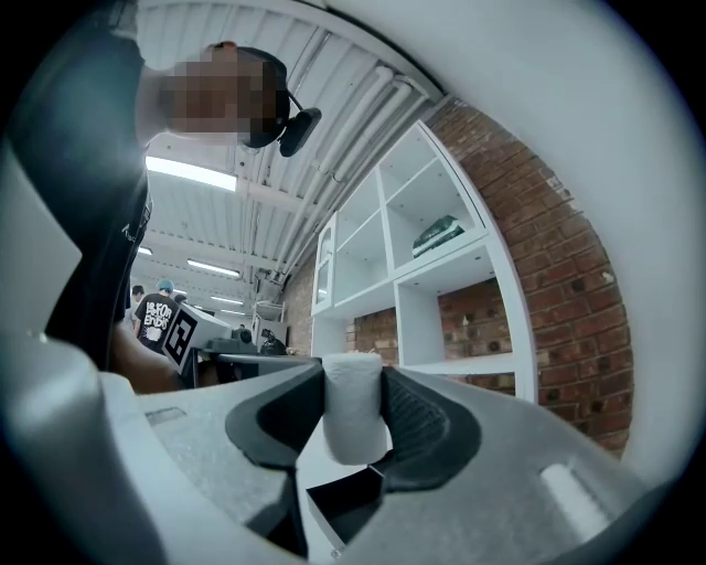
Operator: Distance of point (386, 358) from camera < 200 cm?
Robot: Yes.
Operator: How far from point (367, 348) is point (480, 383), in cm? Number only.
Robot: 69.2
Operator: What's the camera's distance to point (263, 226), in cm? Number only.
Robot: 279.1
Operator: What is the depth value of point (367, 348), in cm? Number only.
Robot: 104.3
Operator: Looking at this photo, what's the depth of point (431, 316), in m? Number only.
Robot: 0.550
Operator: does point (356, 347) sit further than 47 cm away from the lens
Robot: Yes.
